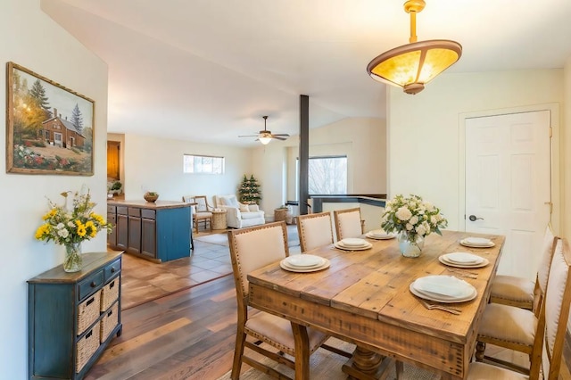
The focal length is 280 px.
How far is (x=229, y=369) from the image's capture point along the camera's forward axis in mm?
1942

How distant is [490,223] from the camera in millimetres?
3033

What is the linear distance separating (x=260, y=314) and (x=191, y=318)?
1218mm

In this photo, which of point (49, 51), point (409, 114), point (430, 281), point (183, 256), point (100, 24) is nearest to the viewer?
point (430, 281)

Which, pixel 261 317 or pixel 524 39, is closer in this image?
pixel 261 317

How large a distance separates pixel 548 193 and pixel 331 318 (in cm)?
281

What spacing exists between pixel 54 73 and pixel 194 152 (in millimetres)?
6455

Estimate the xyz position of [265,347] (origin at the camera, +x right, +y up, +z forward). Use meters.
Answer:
(-0.15, -1.21, 2.18)

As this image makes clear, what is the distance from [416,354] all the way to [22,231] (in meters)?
2.27

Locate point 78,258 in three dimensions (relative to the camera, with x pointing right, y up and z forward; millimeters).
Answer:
(-1416, -466, 1938)

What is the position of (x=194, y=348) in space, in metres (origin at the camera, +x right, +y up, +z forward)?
(-0.70, -1.23, 2.20)

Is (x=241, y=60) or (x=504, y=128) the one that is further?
(x=241, y=60)

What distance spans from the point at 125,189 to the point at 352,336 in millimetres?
7259

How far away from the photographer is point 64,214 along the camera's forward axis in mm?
1906

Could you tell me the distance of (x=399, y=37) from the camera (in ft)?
8.03

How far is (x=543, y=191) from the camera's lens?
2.73 m

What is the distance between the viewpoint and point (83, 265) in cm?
203

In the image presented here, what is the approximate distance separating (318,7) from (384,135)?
17.0ft

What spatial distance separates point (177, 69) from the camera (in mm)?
3809

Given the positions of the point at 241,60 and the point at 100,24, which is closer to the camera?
the point at 100,24

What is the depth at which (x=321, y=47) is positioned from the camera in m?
2.83

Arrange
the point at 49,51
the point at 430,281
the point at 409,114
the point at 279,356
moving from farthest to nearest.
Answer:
1. the point at 409,114
2. the point at 49,51
3. the point at 279,356
4. the point at 430,281

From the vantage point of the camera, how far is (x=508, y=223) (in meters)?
2.93
